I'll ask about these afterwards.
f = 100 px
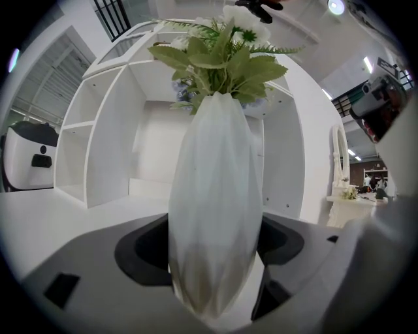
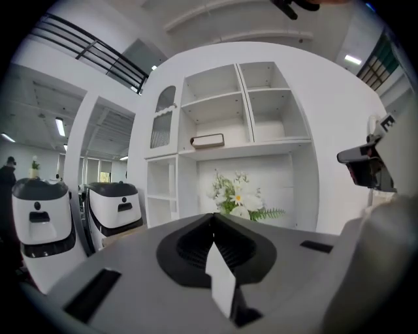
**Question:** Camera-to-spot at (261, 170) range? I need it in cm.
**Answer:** 61.3 centimetres

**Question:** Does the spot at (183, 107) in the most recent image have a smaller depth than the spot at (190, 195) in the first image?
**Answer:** No

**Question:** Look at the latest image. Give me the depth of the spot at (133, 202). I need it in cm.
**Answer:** 85.1 centimetres

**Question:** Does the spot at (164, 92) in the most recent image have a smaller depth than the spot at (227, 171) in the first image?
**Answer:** No

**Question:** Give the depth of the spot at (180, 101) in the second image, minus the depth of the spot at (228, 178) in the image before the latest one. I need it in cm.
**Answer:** 48.2 centimetres

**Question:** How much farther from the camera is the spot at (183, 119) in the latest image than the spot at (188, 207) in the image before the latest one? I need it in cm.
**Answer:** 51.1 centimetres

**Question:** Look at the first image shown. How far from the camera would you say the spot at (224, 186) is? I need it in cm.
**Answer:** 7.5 centimetres

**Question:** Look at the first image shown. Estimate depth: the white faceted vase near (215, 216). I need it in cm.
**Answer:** 7.0 centimetres

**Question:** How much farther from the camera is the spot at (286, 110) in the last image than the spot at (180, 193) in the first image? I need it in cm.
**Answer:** 40.1 centimetres

